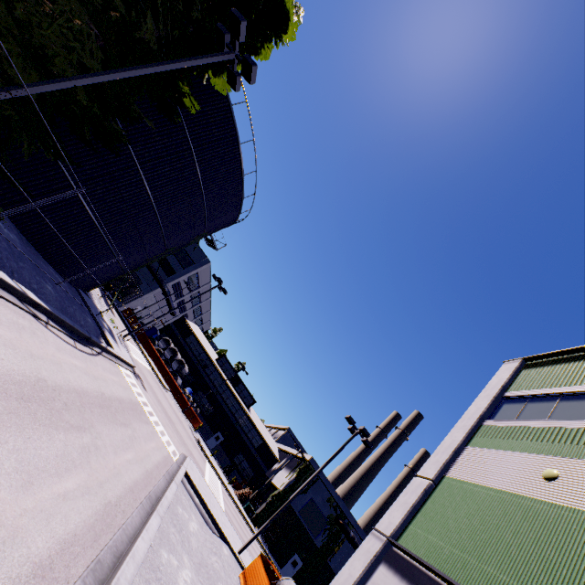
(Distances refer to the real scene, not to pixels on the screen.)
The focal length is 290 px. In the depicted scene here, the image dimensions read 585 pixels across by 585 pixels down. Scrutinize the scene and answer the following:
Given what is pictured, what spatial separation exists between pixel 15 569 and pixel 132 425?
9781 mm

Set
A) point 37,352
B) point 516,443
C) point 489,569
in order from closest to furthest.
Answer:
point 489,569
point 37,352
point 516,443

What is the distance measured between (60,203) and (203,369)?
41.2m

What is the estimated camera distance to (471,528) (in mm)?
8047

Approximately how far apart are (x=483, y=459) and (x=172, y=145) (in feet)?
64.8

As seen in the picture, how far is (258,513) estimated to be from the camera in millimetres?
37031

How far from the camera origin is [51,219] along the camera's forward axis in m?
14.1

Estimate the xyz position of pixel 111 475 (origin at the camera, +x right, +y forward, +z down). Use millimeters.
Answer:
(-4733, 7668, 4804)

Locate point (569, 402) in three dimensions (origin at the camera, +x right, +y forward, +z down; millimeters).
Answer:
(9350, 9891, 3724)

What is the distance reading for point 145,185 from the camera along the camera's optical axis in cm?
1594

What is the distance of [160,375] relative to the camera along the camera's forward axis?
131 ft

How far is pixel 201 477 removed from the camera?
1988 cm

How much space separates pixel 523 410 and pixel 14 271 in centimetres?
1877

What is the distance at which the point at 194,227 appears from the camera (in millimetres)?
20672

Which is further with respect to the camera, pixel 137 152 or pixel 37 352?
pixel 137 152

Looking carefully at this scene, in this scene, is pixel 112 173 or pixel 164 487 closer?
pixel 164 487

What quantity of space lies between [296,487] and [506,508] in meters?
37.5

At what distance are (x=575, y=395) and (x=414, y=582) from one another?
7.97 metres

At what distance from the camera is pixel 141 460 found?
10.8 m

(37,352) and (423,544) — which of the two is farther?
(423,544)

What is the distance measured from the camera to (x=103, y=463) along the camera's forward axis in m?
7.63

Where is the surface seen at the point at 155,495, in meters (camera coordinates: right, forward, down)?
(-4.53, 9.70, 6.74)

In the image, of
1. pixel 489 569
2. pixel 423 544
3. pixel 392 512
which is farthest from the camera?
pixel 392 512
